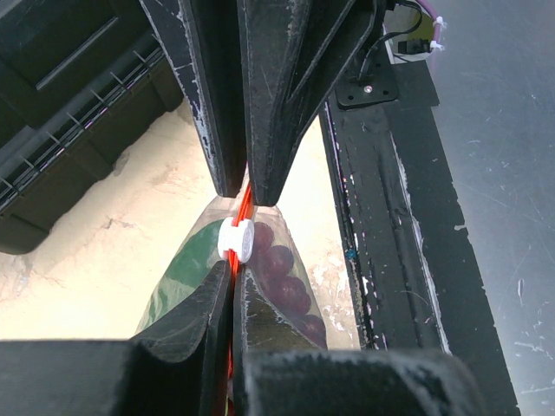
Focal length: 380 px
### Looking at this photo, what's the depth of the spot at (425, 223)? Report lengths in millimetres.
390 millimetres

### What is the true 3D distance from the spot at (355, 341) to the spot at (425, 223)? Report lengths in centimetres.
13.8 centimetres

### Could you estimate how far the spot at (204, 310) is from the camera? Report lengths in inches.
3.7 inches

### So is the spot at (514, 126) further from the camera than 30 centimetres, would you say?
Yes

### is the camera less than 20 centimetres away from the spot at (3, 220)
No

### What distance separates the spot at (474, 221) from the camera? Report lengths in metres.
0.388 metres

